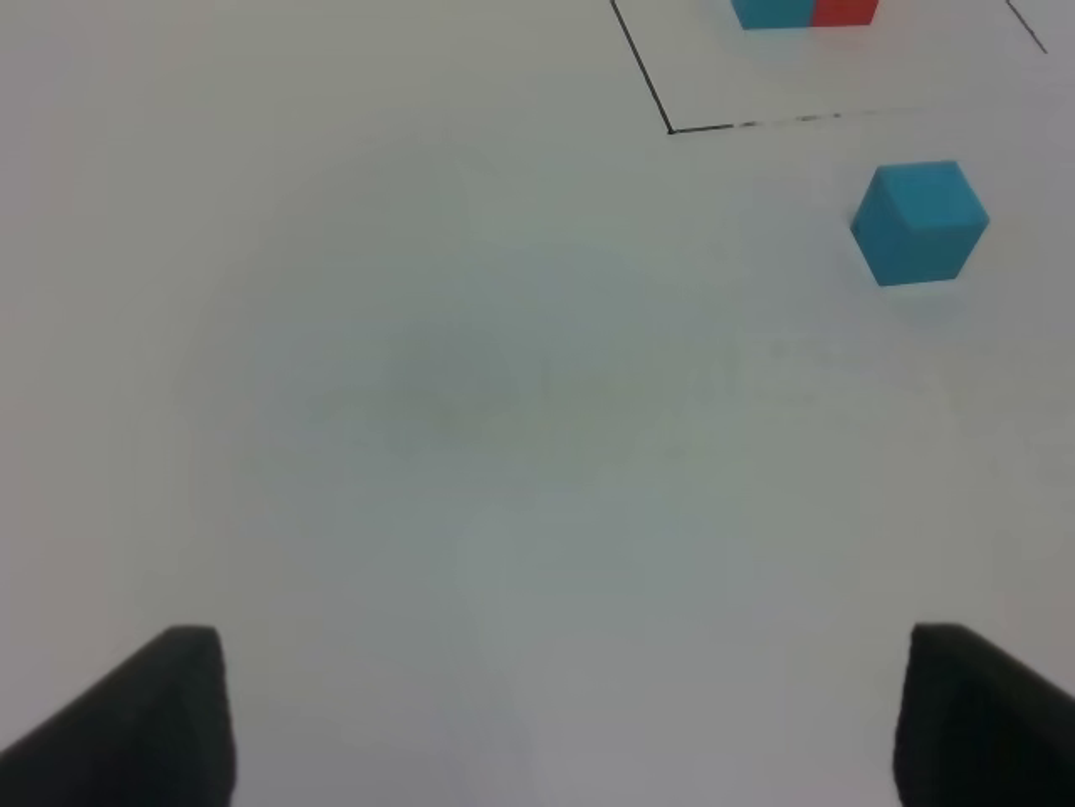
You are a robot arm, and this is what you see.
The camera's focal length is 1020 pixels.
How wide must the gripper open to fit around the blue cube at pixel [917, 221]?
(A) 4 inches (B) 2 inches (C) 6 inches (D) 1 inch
B
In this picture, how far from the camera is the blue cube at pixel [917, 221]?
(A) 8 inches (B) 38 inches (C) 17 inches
C
